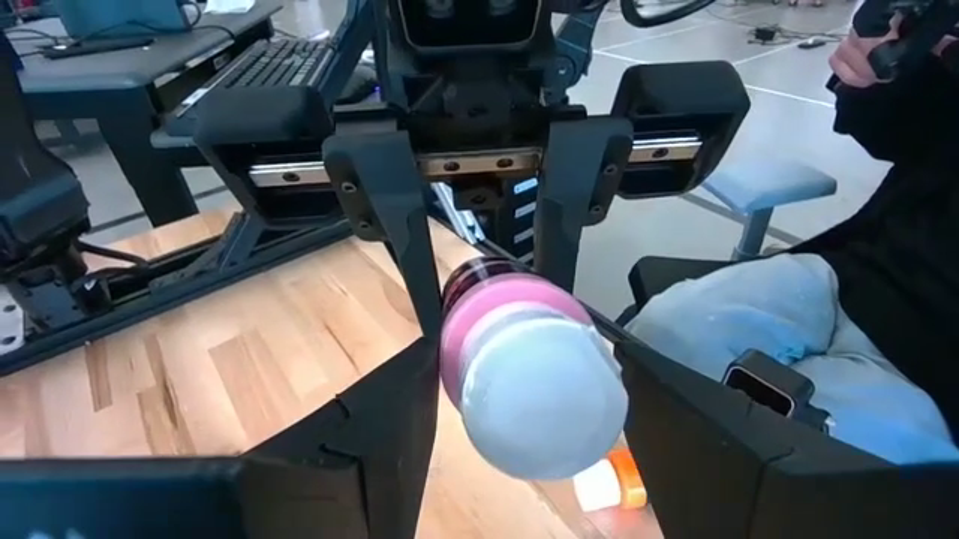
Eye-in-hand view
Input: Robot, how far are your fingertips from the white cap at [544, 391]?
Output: 3.2cm
